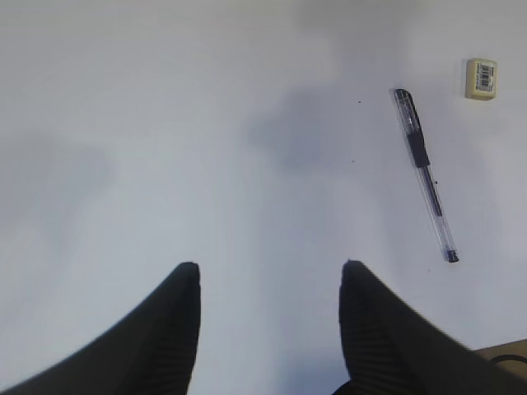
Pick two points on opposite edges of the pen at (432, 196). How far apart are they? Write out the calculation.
Physical size: about 15.1 cm
Edge pixels: (401, 89), (452, 262)
Size in pixels = sqrt((452 - 401)^2 + (262 - 89)^2) = 180 px
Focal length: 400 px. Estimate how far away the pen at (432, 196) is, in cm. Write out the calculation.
Depth = focal length * physical size / size in pixels = 400 * 15.1 / 180 = 33.6 cm
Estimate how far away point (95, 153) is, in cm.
30.8
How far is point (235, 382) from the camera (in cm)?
31.1
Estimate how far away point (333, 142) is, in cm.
33.7
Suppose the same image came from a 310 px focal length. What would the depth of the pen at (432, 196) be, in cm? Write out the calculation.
Depth = focal length * physical size / size in pixels = 310 * 15.1 / 180 = 26.0 cm
